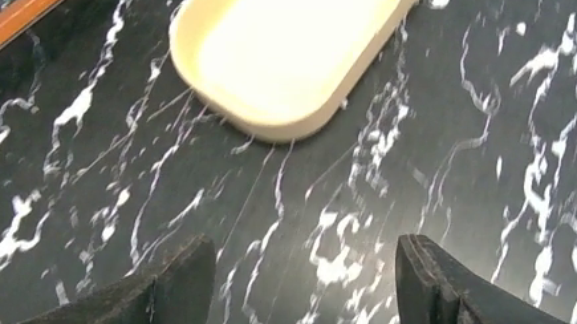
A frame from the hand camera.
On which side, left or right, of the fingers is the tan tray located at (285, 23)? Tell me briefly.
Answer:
Pretty sure it's left.
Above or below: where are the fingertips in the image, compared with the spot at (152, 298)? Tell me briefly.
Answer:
The fingertips appear above the spot at (152, 298) in the image.
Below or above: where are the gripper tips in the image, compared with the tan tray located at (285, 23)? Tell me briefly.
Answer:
The gripper tips appear below the tan tray located at (285, 23) in the image.
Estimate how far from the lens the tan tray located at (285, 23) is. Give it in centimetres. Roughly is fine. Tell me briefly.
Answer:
Approximately 33 cm.
